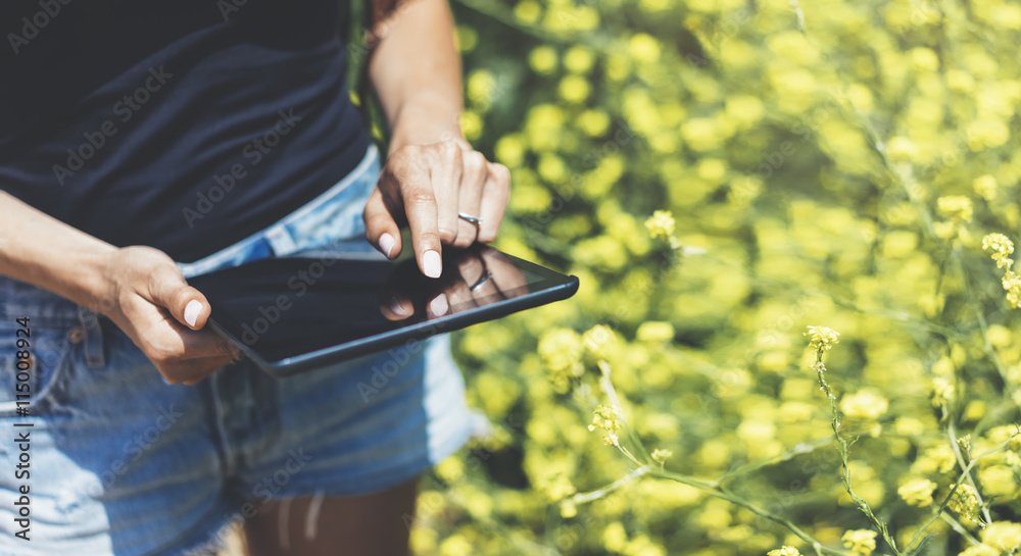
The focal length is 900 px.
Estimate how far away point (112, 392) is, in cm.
61.0
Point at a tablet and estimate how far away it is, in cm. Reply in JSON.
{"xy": [366, 300], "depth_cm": 58.0}
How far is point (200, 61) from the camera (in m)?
0.614
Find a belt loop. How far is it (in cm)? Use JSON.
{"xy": [92, 338], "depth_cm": 59.2}
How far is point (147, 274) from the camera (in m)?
0.534
